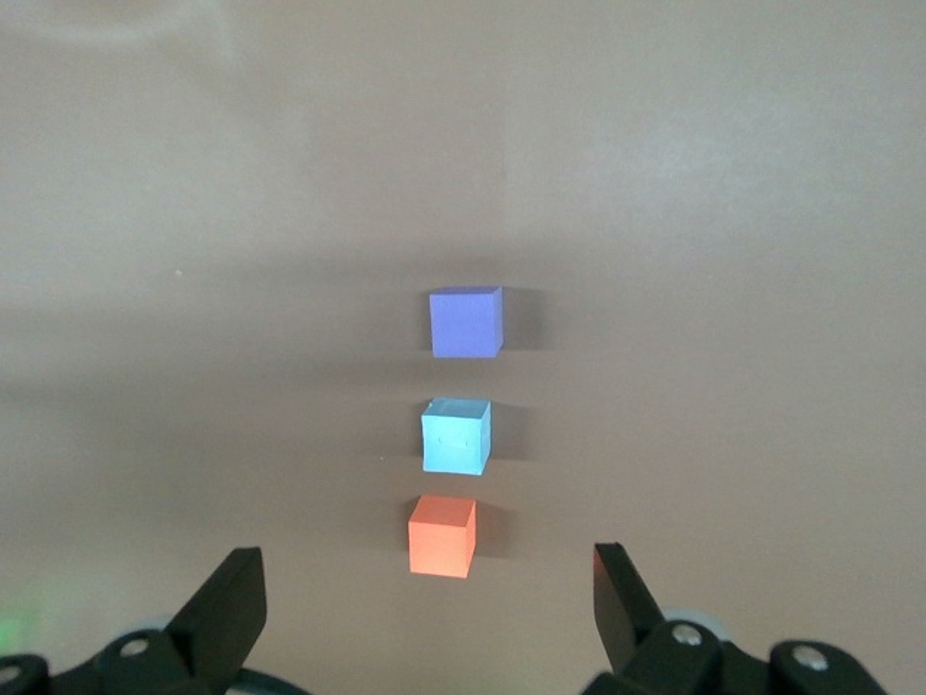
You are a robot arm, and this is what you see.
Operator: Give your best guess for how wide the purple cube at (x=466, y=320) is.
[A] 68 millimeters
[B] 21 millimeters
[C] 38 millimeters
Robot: A
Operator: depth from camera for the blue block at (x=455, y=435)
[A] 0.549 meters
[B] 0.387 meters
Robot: A
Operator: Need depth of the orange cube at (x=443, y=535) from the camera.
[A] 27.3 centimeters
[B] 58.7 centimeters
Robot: B
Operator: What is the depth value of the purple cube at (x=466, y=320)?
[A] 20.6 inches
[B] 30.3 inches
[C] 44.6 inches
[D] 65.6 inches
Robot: A
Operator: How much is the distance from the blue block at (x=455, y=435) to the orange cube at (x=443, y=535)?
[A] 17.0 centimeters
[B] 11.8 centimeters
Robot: B
